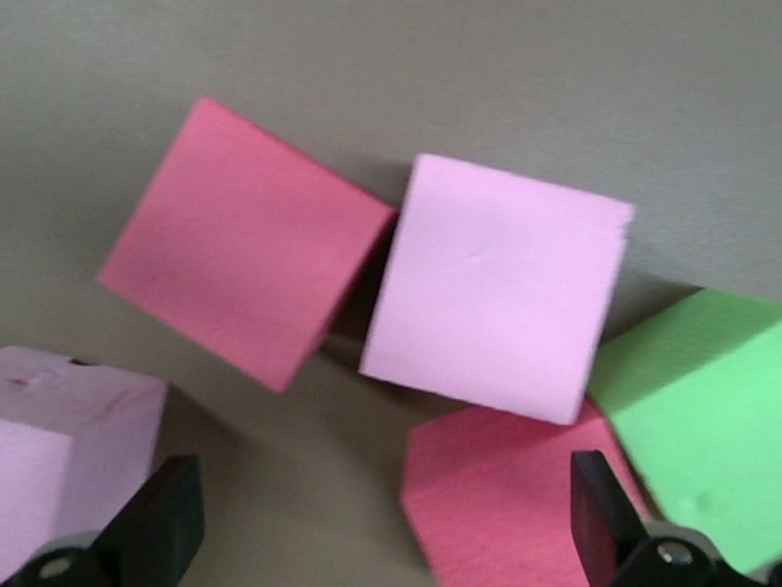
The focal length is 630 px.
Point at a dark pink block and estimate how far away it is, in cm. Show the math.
Pixel: (515, 513)
Endpoints: (423, 551), (625, 457)
Apparent size = sqrt((625 - 423)**2 + (551 - 457)**2) = 223 px
True size ~ 6.0 cm
Distance = focal length * true size / apparent size = 630 * 6.0 / 223 = 17.0 cm
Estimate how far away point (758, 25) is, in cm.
22.4
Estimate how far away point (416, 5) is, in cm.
22.5
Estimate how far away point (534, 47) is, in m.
0.225
